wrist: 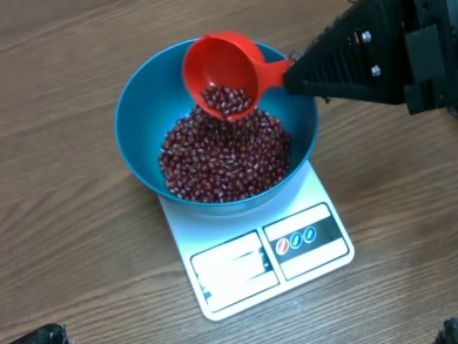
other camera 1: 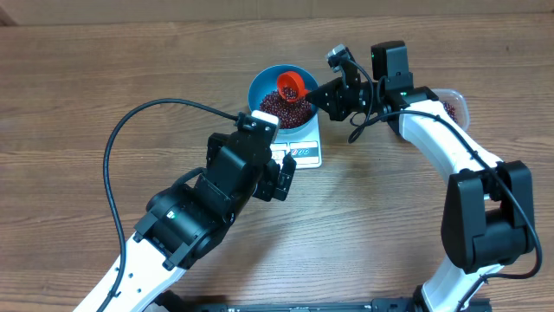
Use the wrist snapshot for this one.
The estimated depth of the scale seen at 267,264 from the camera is 13.9 inches.
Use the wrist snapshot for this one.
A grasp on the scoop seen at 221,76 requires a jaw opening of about 2.6 inches.
